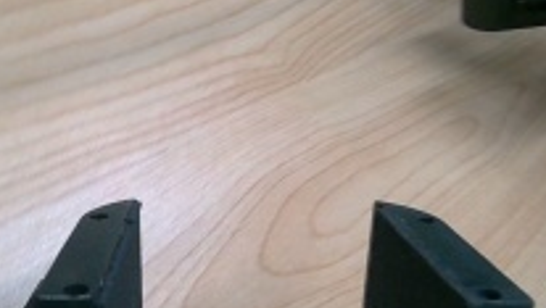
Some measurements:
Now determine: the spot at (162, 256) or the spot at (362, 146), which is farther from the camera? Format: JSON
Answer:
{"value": "spot at (362, 146)"}
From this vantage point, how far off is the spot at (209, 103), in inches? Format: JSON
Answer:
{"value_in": 7.2}
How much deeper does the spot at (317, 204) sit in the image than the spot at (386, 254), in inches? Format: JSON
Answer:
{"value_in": 3.1}
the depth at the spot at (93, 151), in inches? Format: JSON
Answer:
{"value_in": 5.9}
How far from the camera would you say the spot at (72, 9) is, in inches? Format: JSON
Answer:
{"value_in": 7.3}
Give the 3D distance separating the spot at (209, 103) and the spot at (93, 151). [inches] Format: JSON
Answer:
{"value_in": 1.7}
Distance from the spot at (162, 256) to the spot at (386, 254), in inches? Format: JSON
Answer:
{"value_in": 2.5}
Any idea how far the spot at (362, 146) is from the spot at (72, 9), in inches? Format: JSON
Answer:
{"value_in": 4.1}
